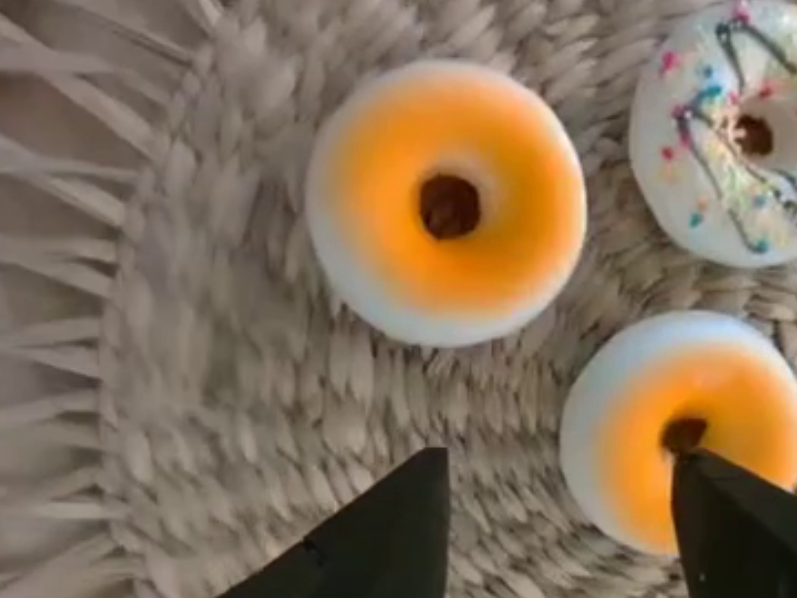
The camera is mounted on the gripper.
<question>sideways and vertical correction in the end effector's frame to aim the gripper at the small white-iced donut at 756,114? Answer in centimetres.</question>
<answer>right 3.5 and up 5.2</answer>
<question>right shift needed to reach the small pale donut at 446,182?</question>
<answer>No.</answer>
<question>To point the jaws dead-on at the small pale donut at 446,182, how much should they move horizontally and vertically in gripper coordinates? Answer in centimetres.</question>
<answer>left 2.1 and up 4.1</answer>
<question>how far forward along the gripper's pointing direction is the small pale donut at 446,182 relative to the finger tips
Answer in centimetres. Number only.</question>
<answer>3.2</answer>
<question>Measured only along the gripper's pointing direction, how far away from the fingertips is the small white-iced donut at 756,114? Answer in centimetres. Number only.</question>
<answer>4.4</answer>
